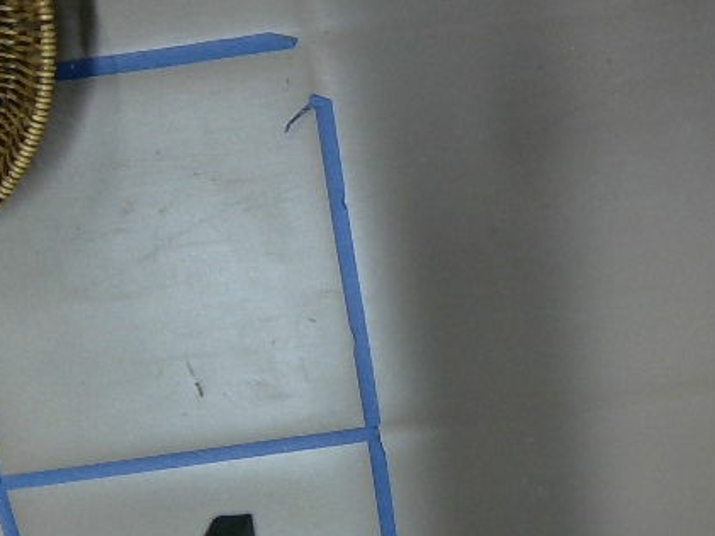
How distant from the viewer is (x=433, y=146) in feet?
1.45

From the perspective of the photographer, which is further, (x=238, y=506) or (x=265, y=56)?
(x=238, y=506)

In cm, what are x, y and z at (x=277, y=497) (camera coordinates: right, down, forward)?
(-5.0, 14.4, 49.6)

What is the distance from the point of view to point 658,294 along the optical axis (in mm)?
456

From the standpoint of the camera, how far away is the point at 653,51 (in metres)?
0.42

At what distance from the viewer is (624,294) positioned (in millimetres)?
457

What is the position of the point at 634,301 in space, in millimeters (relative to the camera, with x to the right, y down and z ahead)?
(165, 20, 458)

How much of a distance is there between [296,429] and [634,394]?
8.22 inches

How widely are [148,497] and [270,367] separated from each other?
117 millimetres

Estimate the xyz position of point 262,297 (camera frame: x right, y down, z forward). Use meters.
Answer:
(-0.055, 0.018, 0.466)

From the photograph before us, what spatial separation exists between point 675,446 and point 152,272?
13.23 inches

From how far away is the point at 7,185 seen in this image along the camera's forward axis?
16.35 inches

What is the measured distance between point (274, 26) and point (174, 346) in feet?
0.64

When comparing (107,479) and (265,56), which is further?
(107,479)

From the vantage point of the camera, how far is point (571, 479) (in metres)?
0.49

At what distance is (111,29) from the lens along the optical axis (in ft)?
1.43

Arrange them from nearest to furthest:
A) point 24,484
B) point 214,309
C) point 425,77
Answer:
point 425,77 < point 214,309 < point 24,484

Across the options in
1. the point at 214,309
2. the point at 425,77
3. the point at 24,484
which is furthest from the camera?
the point at 24,484

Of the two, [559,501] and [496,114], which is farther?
[559,501]

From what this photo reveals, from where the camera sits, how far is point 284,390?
0.48 meters

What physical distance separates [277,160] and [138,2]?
11.0 centimetres

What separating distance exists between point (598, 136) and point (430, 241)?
113 mm

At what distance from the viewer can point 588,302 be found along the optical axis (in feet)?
1.51
